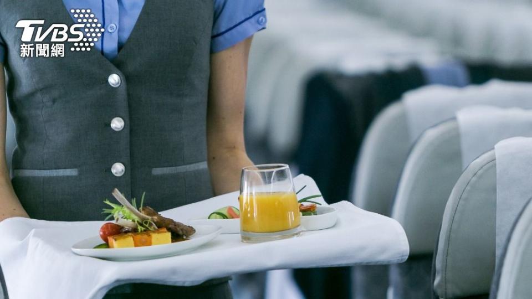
Please, the length of the white plate located at (x=148, y=251)?
[1] 0.18 m [2] 0.12 m
1
Please, the length of the green herb garnish located at (x=128, y=215)?
[1] 0.05 m [2] 0.08 m
2
Is the green herb garnish located at (x=128, y=215)'s width bigger than 0.07 m?
[1] Yes [2] No
2
Let me know the depth of the glass of orange juice located at (x=268, y=204).
[1] 1.42 m [2] 2.74 m
1
From this photo, how wide is the glass of orange juice located at (x=268, y=204)?
[1] 0.30 m [2] 0.16 m [3] 0.08 m
3
